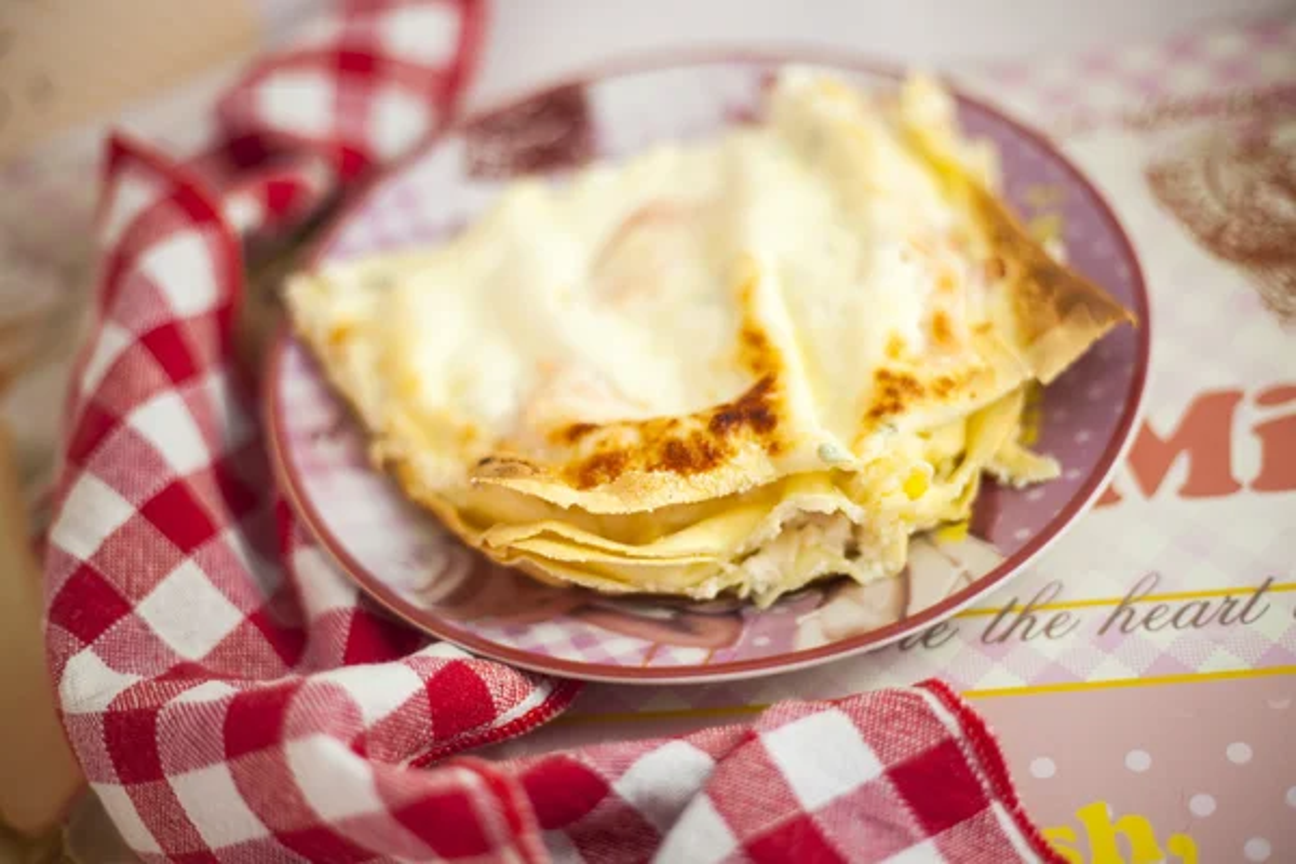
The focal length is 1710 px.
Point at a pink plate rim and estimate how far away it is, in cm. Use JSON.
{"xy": [731, 666], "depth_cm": 36.2}
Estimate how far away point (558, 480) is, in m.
0.380
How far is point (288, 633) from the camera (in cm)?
41.0
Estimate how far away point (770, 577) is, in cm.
37.5
